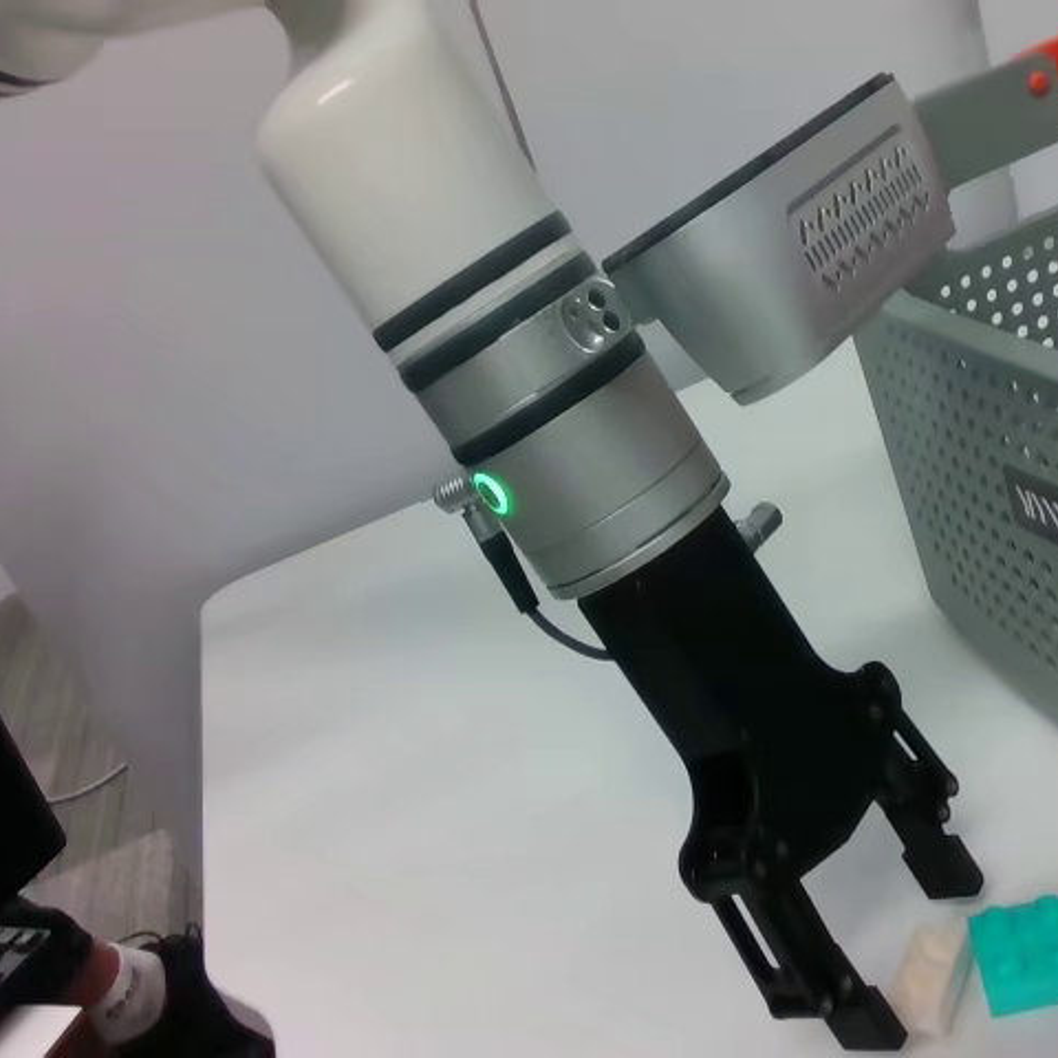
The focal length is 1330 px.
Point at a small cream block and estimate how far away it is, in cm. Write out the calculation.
Location: (929, 977)
Edges: (901, 966), (963, 988)
Size in pixels = sqrt((963 - 901)^2 + (988 - 966)^2) = 66 px
True size: about 1.8 cm
Depth = focal length * true size / size in pixels = 1330 * 1.8 / 66 = 36.3 cm
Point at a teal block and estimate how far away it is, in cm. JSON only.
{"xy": [1037, 953], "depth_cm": 38.0}
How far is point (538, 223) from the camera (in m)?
0.332
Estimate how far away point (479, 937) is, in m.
0.476
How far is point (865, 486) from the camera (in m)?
0.683
